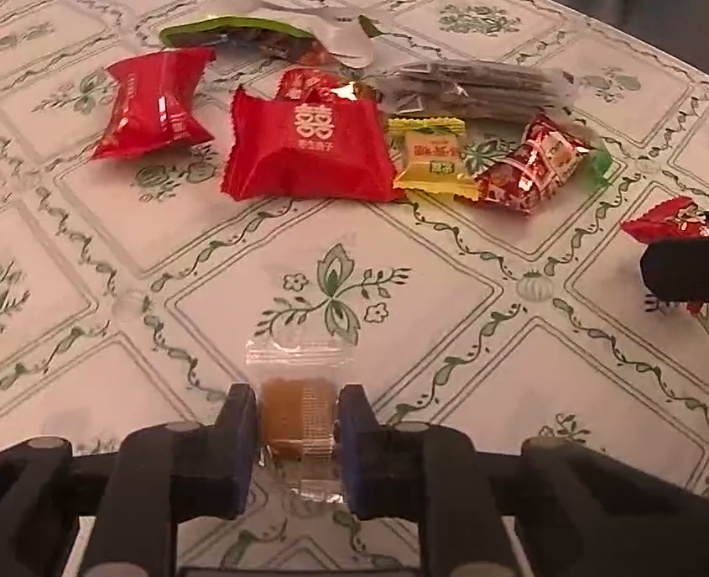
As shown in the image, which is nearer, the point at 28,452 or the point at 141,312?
the point at 28,452

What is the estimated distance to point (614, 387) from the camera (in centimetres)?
18.4

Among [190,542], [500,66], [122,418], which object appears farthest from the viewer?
[500,66]

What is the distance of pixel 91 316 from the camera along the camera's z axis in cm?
19.4

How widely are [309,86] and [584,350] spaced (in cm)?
15.5

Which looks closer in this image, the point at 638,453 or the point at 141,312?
the point at 638,453

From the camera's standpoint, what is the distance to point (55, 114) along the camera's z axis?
269mm

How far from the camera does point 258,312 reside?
200mm

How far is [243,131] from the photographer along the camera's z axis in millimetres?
216

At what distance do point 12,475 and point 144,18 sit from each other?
319 millimetres

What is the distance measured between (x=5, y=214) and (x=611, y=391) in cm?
23.3

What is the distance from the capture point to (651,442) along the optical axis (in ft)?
0.563

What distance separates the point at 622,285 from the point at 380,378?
97mm

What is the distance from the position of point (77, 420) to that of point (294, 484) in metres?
0.069

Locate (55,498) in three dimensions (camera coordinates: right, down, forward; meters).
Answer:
(-0.043, 0.032, 0.082)

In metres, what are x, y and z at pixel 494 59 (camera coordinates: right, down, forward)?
(0.076, -0.120, 0.311)

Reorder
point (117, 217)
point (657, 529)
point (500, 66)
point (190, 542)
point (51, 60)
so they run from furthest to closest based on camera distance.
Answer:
1. point (51, 60)
2. point (500, 66)
3. point (117, 217)
4. point (190, 542)
5. point (657, 529)

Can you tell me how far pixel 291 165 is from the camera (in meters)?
0.221

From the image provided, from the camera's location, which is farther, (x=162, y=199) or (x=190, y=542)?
(x=162, y=199)

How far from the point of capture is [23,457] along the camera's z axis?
84mm

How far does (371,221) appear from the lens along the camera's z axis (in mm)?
229

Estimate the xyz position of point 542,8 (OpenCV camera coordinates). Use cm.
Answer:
(12.2, -17.4, 35.6)

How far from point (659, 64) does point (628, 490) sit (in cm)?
31.8
